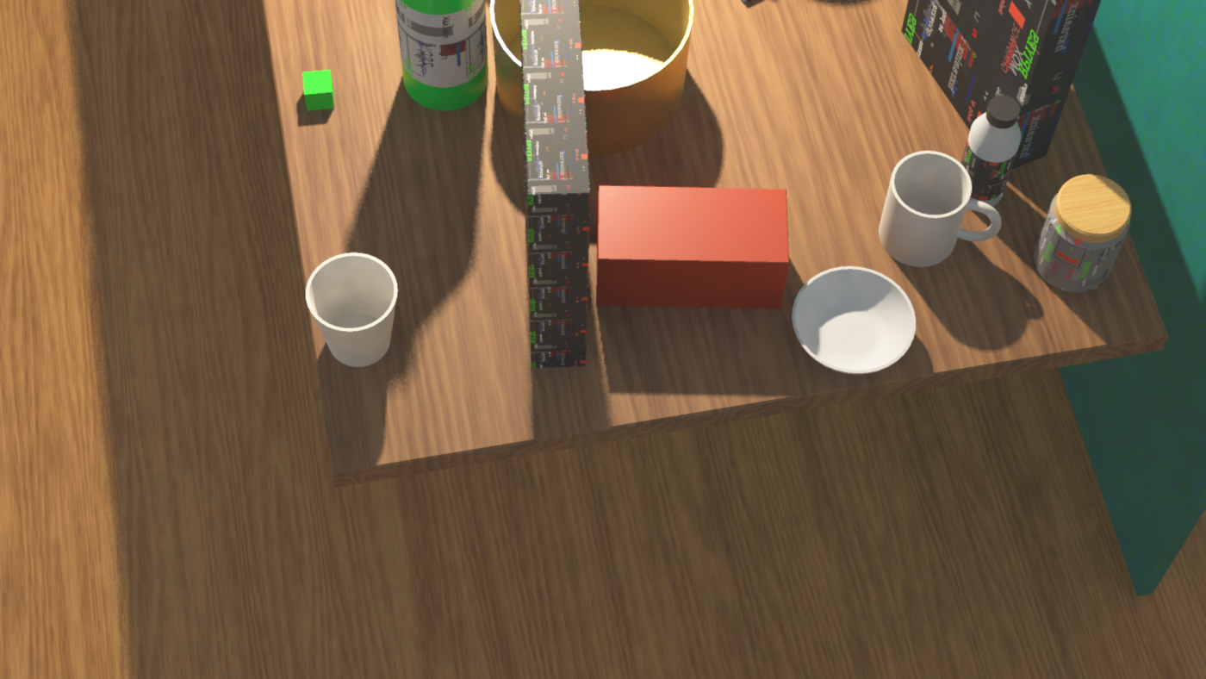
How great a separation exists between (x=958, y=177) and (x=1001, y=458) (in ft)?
2.560

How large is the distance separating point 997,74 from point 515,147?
483 mm

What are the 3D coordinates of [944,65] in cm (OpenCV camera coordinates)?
(34.8, -28.0, 215.0)

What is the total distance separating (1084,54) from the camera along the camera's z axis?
2522 millimetres

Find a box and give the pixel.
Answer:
(692, 247)

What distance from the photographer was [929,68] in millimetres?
2185

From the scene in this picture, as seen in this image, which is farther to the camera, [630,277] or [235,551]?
[235,551]

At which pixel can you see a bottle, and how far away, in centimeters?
[992, 149], 202.2 centimeters

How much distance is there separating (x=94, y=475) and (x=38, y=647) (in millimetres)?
238

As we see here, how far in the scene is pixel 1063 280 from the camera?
2041 millimetres

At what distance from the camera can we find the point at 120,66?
301.6cm

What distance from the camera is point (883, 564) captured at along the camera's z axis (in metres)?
2.655

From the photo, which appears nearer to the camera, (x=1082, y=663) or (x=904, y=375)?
(x=904, y=375)

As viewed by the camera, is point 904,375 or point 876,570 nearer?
point 904,375

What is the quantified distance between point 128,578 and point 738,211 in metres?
1.042

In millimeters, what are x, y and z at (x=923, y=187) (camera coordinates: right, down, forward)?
(317, -150, 2082)

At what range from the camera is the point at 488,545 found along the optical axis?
265.8 cm

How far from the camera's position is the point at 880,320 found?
203.4 centimetres

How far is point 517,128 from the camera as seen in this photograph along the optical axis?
84.43 inches
